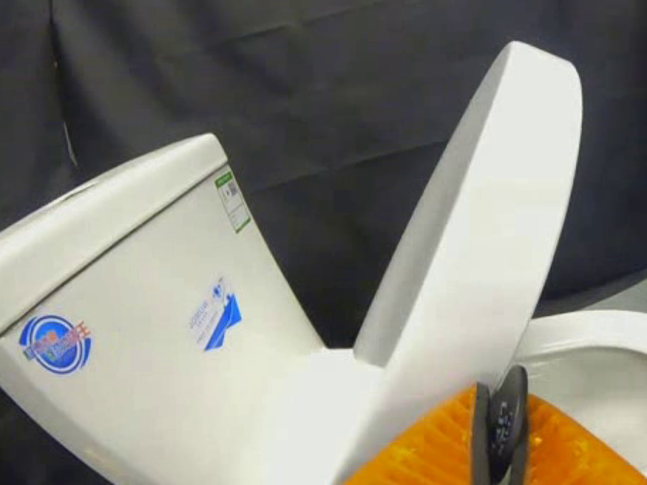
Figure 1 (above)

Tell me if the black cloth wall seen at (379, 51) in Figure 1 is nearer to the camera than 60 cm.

No

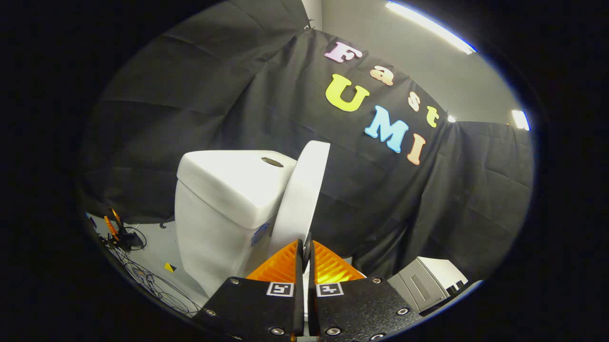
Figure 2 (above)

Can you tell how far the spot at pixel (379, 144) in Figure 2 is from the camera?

Somewhere near 110.8 cm.

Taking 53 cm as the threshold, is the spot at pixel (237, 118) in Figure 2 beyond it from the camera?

Yes

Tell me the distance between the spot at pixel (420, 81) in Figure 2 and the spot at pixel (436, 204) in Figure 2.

Roughly 156.9 cm in a straight line.

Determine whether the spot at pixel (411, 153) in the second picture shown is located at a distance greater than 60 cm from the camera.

Yes

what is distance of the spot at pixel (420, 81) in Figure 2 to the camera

110.2 cm.

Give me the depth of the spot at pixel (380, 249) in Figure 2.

It's about 118.5 cm away.

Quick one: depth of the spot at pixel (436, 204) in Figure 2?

I'd estimate 100.4 cm.

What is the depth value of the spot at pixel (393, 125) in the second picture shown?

That's 110.9 cm.

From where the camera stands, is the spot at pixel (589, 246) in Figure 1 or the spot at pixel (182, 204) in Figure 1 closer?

The spot at pixel (182, 204) in Figure 1 is nearer.

